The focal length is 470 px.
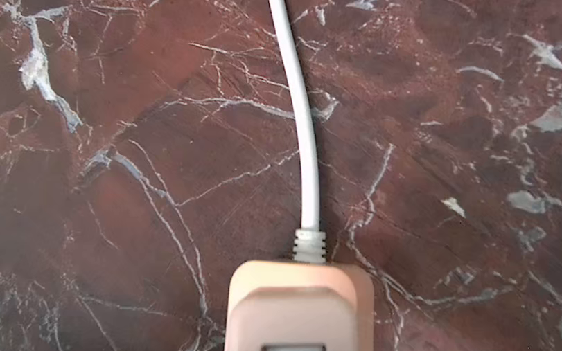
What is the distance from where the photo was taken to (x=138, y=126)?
0.249 metres

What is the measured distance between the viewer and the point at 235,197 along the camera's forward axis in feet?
0.724

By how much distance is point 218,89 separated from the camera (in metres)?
0.234

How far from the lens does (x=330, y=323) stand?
91 millimetres

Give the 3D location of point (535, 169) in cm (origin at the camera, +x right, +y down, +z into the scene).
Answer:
(9.7, -0.3, 17.6)

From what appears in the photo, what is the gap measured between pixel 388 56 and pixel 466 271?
90 millimetres

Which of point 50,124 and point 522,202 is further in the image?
point 50,124

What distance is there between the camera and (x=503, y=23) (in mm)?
187

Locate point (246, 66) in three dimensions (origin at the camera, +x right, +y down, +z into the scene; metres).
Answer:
(-0.017, -0.052, 0.230)

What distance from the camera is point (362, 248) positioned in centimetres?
19.6

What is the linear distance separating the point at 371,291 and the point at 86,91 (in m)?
0.187

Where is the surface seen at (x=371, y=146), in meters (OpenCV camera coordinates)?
(0.039, -0.013, 0.201)

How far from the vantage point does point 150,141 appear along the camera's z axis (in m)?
0.245

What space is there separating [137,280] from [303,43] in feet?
0.438

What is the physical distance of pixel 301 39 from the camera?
22.1 centimetres

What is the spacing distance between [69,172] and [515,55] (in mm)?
229

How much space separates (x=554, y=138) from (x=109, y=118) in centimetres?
21.5

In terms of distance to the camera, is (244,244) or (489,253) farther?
(244,244)

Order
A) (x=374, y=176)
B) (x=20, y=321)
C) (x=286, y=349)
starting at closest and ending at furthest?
(x=286, y=349) < (x=374, y=176) < (x=20, y=321)

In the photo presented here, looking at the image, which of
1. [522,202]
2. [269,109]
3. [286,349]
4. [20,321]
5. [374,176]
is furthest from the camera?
[20,321]

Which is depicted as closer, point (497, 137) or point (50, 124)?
point (497, 137)

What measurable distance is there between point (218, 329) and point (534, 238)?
0.440 feet

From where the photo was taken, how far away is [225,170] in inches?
8.87
